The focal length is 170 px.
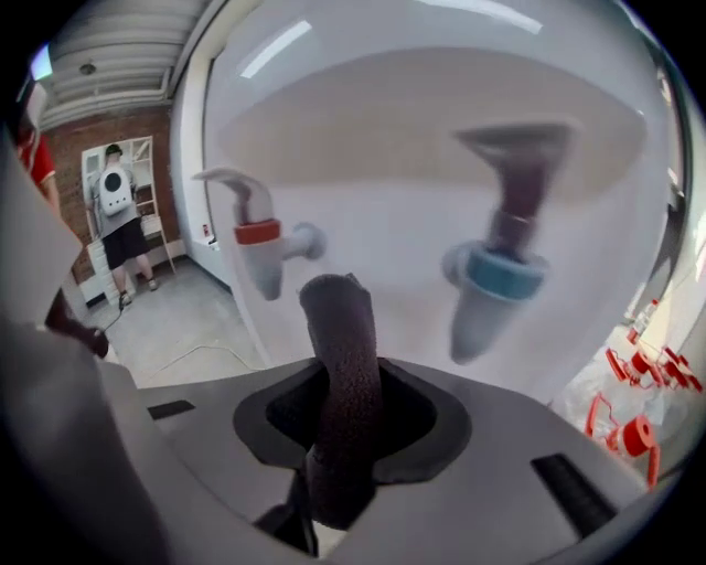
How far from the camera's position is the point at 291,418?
2.42 inches

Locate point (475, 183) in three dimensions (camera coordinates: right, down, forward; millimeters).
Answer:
(59, -46, 63)

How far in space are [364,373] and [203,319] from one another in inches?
54.91

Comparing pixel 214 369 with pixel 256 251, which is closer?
pixel 256 251

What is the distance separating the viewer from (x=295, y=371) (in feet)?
0.255

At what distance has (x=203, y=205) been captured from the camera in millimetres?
1469

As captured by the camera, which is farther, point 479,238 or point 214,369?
point 214,369

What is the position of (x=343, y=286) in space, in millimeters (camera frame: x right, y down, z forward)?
(-5, 4, 91)

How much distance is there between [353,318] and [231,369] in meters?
0.929

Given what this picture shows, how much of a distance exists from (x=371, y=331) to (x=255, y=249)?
74mm

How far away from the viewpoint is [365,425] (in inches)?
2.63

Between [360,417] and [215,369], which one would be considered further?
[215,369]

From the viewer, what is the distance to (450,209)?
0.074m

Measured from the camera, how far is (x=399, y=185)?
0.078 m

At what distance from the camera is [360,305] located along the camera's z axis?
8.6cm

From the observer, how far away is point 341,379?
0.074 m

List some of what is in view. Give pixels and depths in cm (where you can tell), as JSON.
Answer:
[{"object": "red tap", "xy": [263, 248]}, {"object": "blue tap", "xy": [493, 277]}, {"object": "dark cloth", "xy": [344, 387], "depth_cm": 7.3}]
